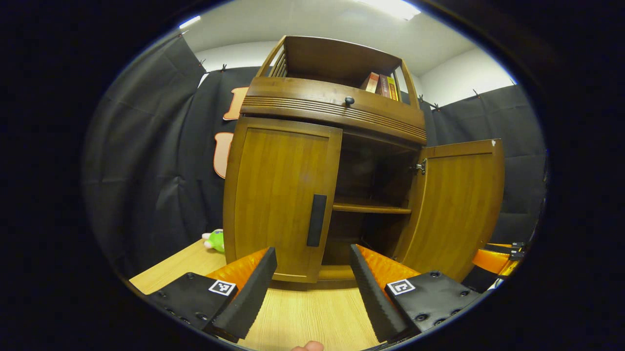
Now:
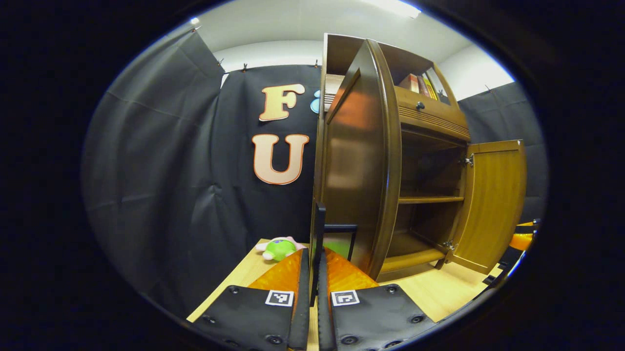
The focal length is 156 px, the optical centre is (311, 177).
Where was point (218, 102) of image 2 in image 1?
[193, 100]
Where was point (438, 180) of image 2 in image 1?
[389, 187]
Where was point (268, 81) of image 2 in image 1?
[239, 82]
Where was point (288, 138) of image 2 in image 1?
hidden
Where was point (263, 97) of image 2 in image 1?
[231, 97]
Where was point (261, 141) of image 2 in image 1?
[222, 138]
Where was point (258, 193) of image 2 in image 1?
[215, 187]
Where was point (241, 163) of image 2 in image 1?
[205, 158]
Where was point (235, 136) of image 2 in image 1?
[202, 133]
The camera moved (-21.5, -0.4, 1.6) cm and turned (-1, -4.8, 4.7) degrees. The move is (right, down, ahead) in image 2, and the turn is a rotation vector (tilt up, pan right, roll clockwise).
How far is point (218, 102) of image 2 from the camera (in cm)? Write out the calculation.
In image 1: (193, 100)
Lens distortion: too large to triangulate
Depth by eye ≈ 80.1 cm
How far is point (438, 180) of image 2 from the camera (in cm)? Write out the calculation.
In image 1: (389, 187)
Lens distortion: too large to triangulate
Depth by eye ≈ 56.2 cm
